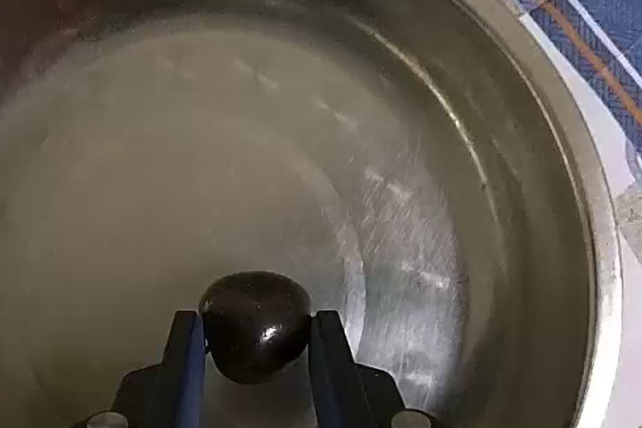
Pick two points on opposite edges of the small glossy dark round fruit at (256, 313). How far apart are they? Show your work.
Real size ~ 2.6 cm
Endpoints: (247, 271), (270, 379)
Size in pixels = sqrt((270 - 247)**2 + (379 - 271)**2) = 110 px
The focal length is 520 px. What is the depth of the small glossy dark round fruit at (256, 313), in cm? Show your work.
Depth = focal length * real size / size in pixels = 520 * 2.6 / 110 = 12.3 cm
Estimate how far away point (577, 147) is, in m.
0.101
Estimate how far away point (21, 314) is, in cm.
16.1
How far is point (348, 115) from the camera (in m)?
0.147
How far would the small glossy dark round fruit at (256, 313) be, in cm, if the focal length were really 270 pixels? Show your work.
Depth = focal length * real size / size in pixels = 270 * 2.6 / 110 = 6.4 cm
